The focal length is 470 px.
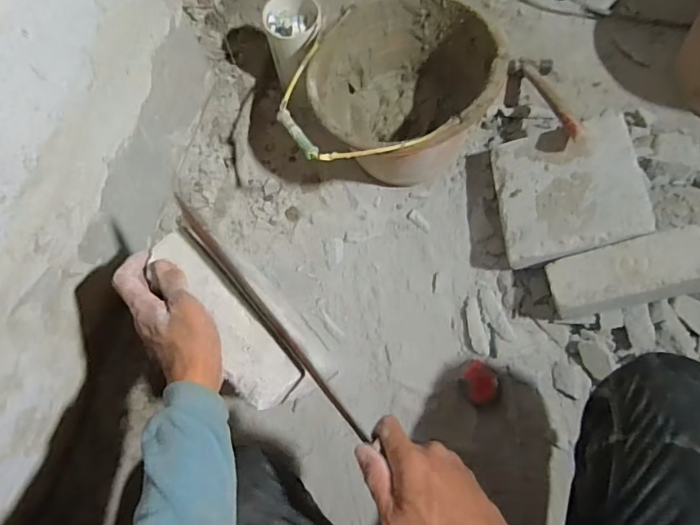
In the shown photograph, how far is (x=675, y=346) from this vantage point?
25.72 inches

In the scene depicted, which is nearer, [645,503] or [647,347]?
[645,503]

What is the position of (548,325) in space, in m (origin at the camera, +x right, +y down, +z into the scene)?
(0.311, 0.099, 0.715)

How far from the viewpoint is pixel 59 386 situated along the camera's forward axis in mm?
585

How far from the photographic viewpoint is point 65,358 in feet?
1.914

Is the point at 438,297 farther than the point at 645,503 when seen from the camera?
Yes

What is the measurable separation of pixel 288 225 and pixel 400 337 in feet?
0.884

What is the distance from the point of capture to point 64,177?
52.3 cm

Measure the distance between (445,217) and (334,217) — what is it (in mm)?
191

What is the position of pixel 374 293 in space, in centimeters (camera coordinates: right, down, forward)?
(4.1, 5.0, 76.3)

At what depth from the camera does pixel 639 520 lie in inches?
15.47

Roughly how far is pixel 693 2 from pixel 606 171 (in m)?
0.546

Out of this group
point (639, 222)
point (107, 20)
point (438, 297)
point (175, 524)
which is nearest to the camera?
point (175, 524)

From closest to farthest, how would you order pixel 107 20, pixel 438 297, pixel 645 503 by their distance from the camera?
pixel 645 503 < pixel 107 20 < pixel 438 297

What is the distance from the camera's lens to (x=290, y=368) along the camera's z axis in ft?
1.486

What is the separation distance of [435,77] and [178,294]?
0.589 m

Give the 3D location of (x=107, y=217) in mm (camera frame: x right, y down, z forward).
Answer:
(-300, -56, 600)

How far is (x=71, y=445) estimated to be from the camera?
63.5cm

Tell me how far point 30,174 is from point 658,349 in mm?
813

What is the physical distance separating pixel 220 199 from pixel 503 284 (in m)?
0.476

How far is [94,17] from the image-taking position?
51.6 centimetres

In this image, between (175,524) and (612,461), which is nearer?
(175,524)

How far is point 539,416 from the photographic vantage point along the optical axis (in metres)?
0.692
